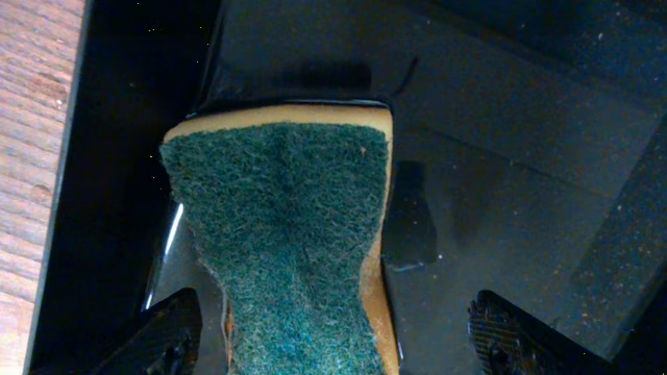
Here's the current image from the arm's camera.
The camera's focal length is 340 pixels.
Operator: For pointing straight at the green sponge seen at x=281, y=240, is the needed shift up or down in the camera frame?
Robot: up
Operator: Could you estimate how far the green sponge seen at x=281, y=240 is from the camera? Give it in inches. Leave out the unit.
Robot: 3.4
Operator: left or right of the gripper, the green sponge seen at x=281, y=240?
Robot: left
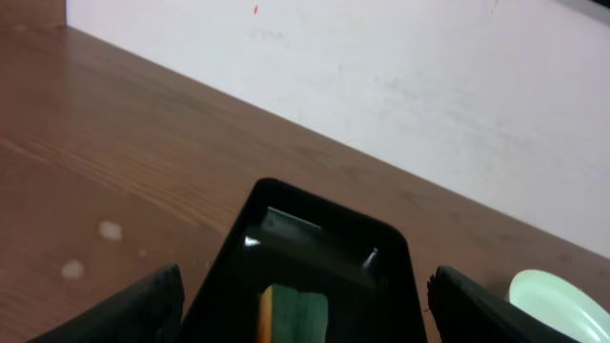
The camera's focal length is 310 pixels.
Operator: Could you estimate how far the small rectangular black tray seen at x=315, y=224 is from the camera? Give it in inches. Leave out the unit.
Robot: 14.7
Operator: left or right of the gripper, the small rectangular black tray seen at x=315, y=224?
Robot: right
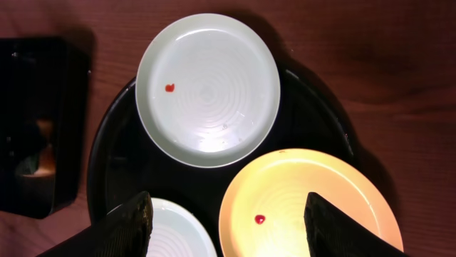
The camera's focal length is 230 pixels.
Operator: Could you estimate how far the yellow plate seen at x=299, y=200 is from the camera? Give it in inches. Leave out the unit.
Robot: 10.7
Operator: left or right of the gripper, the yellow plate seen at x=299, y=200?
Robot: right
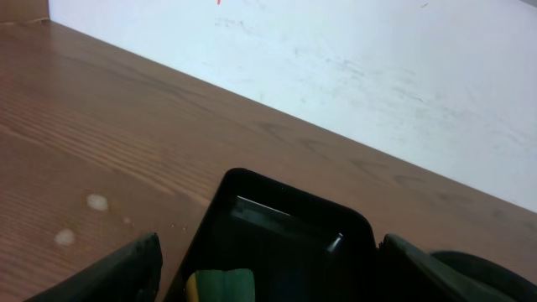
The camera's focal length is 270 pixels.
Operator: Could you estimate how far the sponge seen at x=220, y=286 is from the camera? Give it in inches. Leave out the unit.
Robot: 8.7
Operator: left or right of the gripper, the sponge seen at x=220, y=286?
Robot: left
